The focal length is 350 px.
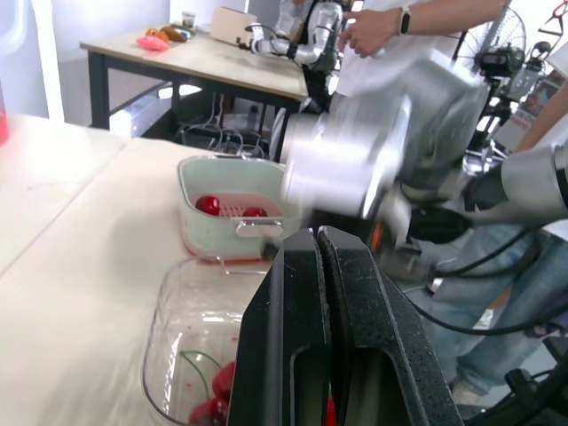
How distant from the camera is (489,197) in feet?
1.07

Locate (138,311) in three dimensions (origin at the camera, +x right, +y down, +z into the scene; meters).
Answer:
(-0.137, 0.091, 0.325)

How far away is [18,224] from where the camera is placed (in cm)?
39.6

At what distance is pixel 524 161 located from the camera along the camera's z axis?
0.31 meters

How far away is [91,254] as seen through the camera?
38.0cm

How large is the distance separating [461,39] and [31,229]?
39.75 inches

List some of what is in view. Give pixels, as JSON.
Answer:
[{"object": "clear bowl", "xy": [161, 336]}, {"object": "colander", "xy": [235, 211]}]

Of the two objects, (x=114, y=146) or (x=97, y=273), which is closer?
(x=97, y=273)

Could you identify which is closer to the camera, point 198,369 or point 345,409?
point 345,409

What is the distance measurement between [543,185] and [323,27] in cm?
130.8

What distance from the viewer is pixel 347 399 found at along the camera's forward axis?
0.203 feet

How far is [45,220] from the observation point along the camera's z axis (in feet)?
1.35

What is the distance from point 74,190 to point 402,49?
824 millimetres

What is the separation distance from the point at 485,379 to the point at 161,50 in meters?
1.54

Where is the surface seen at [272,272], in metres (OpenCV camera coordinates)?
(-0.002, 0.012, 0.071)

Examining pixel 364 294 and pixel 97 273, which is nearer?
pixel 364 294

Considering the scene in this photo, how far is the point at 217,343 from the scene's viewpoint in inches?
12.42

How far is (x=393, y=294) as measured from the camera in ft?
0.22
